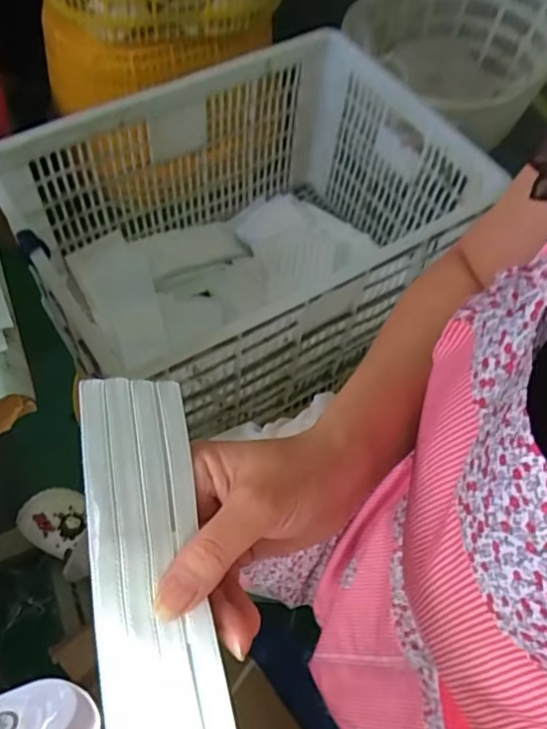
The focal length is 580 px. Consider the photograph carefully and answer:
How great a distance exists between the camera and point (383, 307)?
86.4cm

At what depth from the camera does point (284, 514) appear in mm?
272

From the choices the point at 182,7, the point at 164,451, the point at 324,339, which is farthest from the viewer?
the point at 182,7

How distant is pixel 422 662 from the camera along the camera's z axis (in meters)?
0.390

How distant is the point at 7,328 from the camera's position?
0.462 m

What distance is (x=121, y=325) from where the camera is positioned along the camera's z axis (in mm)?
955

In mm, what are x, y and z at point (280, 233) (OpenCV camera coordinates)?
(11, -227, 1034)

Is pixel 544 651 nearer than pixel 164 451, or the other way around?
pixel 544 651

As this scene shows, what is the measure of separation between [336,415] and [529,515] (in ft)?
0.477

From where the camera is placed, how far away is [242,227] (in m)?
1.102

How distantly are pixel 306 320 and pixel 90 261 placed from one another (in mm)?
417

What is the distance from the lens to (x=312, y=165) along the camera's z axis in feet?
3.816

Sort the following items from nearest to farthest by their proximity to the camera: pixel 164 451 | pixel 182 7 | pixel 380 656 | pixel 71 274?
pixel 164 451
pixel 380 656
pixel 71 274
pixel 182 7

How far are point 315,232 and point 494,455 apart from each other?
88.4cm

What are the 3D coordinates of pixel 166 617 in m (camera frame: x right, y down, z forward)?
(-0.046, 0.108, 0.241)

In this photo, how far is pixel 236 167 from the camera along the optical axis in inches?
41.75

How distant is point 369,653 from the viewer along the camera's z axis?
437mm

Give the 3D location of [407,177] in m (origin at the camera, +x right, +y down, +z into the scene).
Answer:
(0.221, -0.308, 0.995)

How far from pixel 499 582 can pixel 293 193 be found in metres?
1.064

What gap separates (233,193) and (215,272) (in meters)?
0.185

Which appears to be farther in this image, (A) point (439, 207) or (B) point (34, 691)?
(A) point (439, 207)

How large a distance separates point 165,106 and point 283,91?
241 mm

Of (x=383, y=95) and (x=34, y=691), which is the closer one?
(x=34, y=691)
